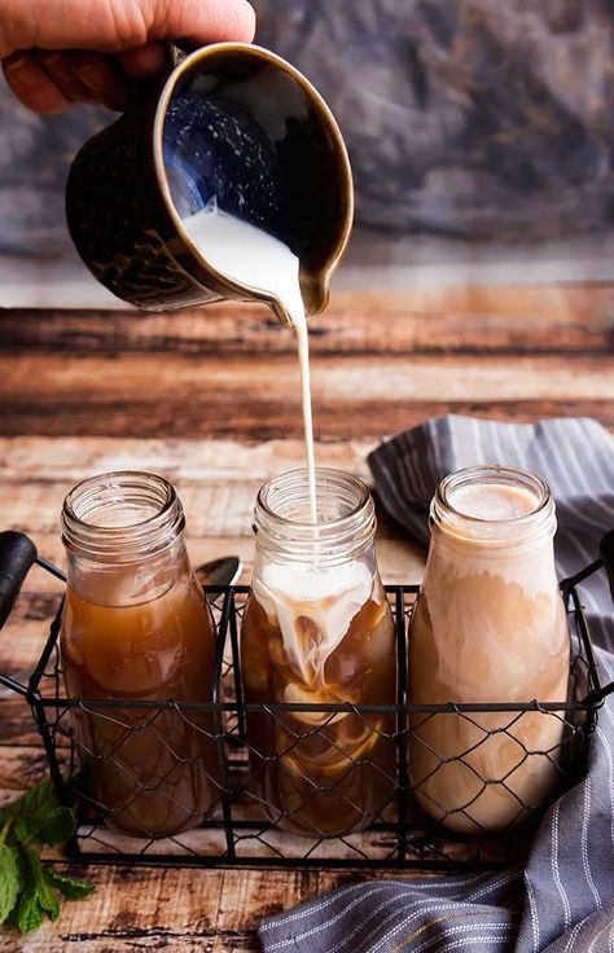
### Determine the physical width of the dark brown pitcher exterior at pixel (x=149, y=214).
roughly 3.3 inches

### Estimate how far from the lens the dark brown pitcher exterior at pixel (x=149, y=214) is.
roughly 23.4 inches

